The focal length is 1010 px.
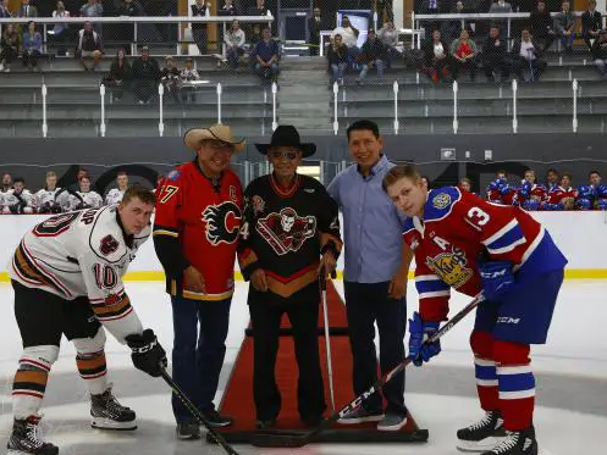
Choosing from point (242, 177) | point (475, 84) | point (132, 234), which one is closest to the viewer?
point (132, 234)

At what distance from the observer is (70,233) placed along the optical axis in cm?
363

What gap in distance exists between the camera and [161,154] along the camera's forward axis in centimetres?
1183

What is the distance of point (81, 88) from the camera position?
12.3 m

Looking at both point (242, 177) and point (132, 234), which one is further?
point (242, 177)

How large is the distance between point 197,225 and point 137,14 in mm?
12787

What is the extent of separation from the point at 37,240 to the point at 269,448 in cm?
117

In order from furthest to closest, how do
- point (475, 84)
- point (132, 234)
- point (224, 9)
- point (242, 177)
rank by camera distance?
point (224, 9), point (475, 84), point (242, 177), point (132, 234)

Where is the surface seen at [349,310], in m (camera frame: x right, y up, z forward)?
(0.19, -0.34, 4.15)

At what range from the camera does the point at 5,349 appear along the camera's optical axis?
6.21 meters

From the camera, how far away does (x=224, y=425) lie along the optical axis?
4016 mm

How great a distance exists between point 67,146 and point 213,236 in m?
8.32

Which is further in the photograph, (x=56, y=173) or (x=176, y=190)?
(x=56, y=173)

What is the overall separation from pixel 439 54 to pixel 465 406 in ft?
30.2

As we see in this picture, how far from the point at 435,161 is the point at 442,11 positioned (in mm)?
6175

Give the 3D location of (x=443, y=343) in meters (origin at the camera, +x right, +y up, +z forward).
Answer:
(0.91, -0.75, 6.53)

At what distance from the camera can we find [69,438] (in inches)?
158

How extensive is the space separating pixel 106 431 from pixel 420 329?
4.60ft

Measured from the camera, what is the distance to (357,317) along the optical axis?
13.5 feet

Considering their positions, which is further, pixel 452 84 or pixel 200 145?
pixel 452 84

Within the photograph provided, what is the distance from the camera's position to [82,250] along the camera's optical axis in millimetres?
3528

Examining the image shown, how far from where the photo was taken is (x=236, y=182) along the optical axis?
4.06 metres

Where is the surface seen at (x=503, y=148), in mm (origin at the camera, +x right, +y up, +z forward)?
(2379, 943, 12027)
